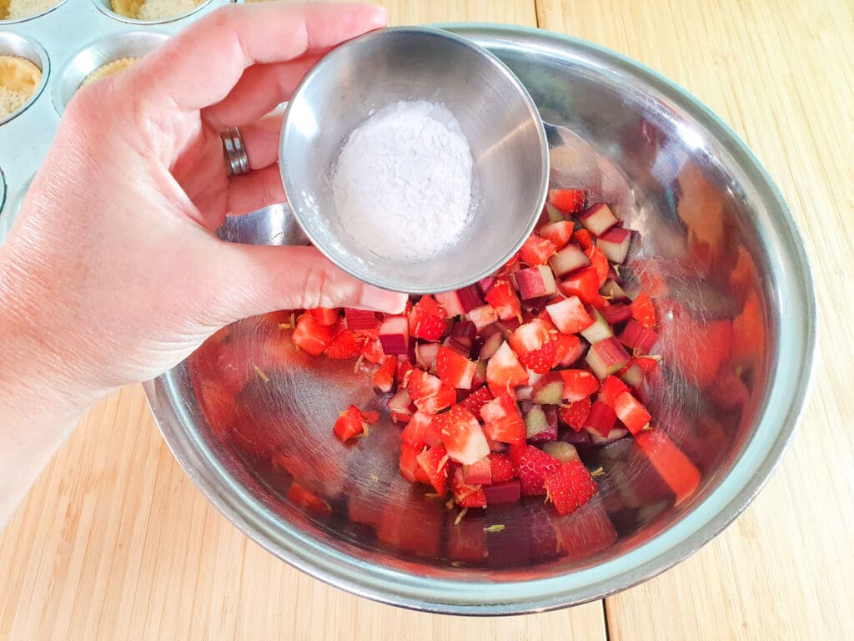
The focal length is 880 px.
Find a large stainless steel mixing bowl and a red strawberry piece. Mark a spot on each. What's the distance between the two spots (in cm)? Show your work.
Large stainless steel mixing bowl: pixel (700, 411), depth: about 32.8 cm
Red strawberry piece: pixel (462, 435), depth: about 33.1 cm
Gap across the image: about 9.0 cm
Depth gap = 33.1 - 32.8 = 0.3 cm
Total distance = sqrt(gap across the image^2 + depth gap^2) = sqrt(9.0^2 + 0.3^2) = 9.0 cm
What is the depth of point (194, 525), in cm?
34.9
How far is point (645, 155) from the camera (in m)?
0.361
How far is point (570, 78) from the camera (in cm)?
35.6
